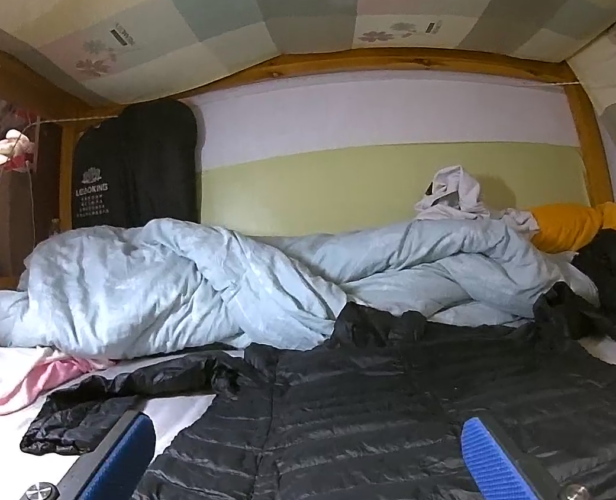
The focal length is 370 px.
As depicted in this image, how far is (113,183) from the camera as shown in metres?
1.130

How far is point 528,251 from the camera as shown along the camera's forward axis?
2.330ft

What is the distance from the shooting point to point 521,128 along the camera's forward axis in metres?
1.125

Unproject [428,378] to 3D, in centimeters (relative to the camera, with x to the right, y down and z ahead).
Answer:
(15.4, 15.8, 42.1)

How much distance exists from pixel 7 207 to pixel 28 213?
98 millimetres

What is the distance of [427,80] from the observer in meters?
1.155

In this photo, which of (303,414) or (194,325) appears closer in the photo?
(303,414)

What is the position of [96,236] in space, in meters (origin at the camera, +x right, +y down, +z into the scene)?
(-0.546, -0.054, 0.833)

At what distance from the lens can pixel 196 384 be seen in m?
0.486

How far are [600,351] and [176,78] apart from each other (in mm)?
1287

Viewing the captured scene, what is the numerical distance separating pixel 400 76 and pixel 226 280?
941 millimetres

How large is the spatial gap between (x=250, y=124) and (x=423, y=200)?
2.050 ft

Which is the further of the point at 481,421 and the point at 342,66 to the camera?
the point at 342,66

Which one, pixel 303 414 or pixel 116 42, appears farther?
pixel 116 42

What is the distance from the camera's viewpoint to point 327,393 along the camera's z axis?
424 mm

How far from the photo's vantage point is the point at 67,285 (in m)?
0.680

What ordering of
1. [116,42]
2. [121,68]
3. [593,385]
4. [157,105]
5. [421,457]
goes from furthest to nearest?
[157,105]
[121,68]
[116,42]
[593,385]
[421,457]

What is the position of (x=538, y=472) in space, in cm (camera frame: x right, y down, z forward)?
(5.7, 5.1, 6.2)

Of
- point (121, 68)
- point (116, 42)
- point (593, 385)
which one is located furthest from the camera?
point (121, 68)

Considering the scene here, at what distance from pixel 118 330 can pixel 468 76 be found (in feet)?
4.458

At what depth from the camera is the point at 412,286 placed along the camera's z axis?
74.4 cm

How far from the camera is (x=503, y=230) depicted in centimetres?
74.3

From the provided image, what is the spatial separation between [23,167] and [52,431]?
1170mm
